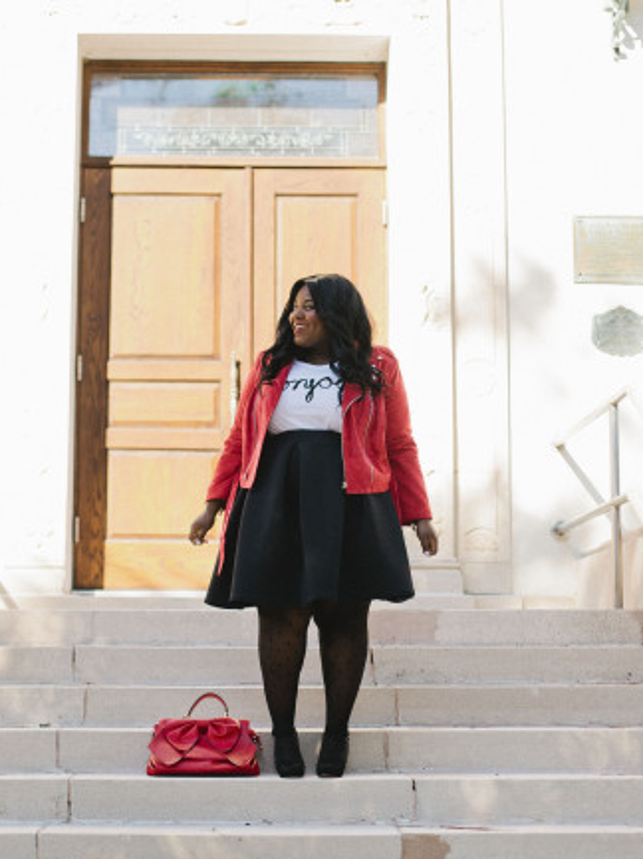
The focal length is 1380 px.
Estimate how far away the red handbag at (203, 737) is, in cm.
416.4
